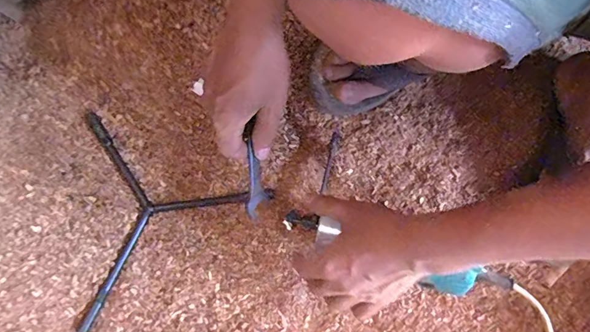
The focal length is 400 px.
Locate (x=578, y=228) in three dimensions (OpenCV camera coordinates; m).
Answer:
(0.177, 0.039, 0.242)

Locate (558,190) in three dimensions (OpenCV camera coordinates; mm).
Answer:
(172, 16, 254)

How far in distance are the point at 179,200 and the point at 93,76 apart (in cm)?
20.4

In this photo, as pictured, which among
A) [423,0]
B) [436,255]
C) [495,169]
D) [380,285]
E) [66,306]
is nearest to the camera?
[423,0]

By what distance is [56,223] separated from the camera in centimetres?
44.5

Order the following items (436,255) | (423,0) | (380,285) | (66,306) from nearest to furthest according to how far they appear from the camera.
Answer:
(423,0) → (436,255) → (380,285) → (66,306)

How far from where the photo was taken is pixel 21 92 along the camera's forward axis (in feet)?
1.633

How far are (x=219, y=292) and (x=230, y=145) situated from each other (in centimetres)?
19.5

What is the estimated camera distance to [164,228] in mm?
480

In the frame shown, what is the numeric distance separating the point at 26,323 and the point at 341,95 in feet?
1.386

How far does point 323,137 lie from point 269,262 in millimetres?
168

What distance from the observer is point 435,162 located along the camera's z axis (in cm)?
50.6

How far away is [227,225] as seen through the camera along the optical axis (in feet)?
1.607

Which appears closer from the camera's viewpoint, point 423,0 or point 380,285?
point 423,0

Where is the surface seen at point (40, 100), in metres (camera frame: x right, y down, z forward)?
(-0.309, -0.080, 0.501)

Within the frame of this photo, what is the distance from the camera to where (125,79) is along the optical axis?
536mm

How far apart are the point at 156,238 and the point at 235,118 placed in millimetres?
211

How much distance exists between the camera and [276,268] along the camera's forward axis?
47.9 centimetres

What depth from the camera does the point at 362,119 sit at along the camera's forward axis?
0.517 m

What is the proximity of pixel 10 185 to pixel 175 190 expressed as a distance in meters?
0.166

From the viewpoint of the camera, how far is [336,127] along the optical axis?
51.7cm
